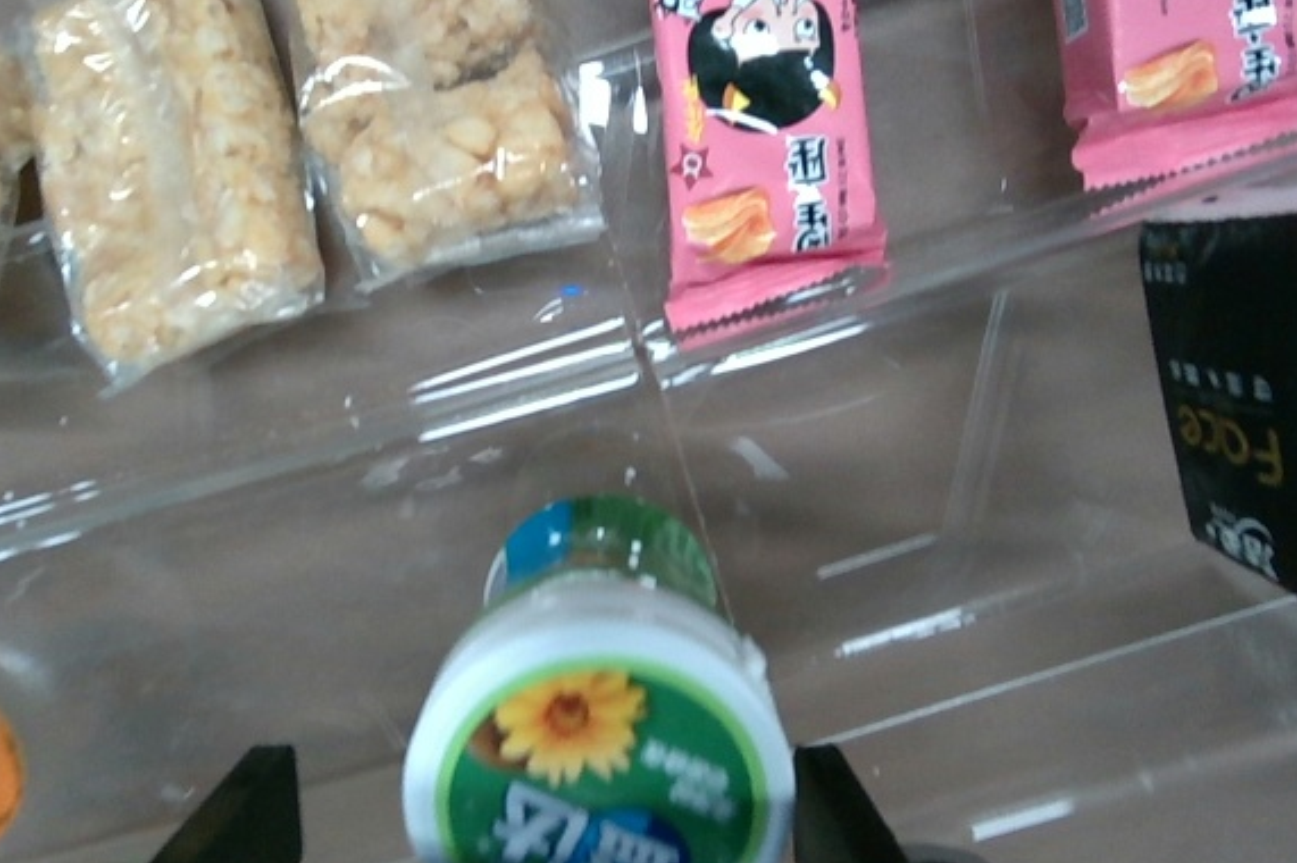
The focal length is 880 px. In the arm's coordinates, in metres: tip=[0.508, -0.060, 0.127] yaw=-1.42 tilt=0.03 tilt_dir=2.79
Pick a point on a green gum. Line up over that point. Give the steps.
Green gum: pixel (603, 766)
Spot straight below the gripper: (552, 756)
Error right in the image: about 0.010 m
Error up in the image: about 0.016 m
Image right, in the arm's axes = (cos(yaw), sin(yaw)) = (cos(-1.42), sin(-1.42)) = (0.150, -0.989)
Image up, in the arm's axes = (-sin(yaw), cos(yaw)) = (0.989, 0.150)
Move = error right * image right + error up * image up = 0.010 * (0.150, -0.989) + 0.016 * (0.989, 0.150) = (0.017, -0.007) m
Goal = tip + move = (0.508, -0.060) + (0.017, -0.007) = (0.525, -0.067) m
Distance to move = sqrt(0.017^2 + (-0.007)^2) = 0.018 m
Already lined up (within 0.02 m)? 0.018 < 0.02, so yes
